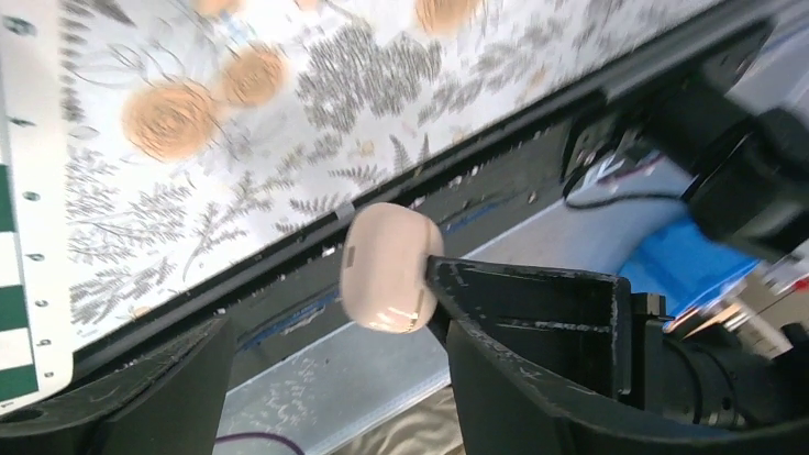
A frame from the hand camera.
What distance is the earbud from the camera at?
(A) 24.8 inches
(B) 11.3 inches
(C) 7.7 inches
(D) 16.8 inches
C
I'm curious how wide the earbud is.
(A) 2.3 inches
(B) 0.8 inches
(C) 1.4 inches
C
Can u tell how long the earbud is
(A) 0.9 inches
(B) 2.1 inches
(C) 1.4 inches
B
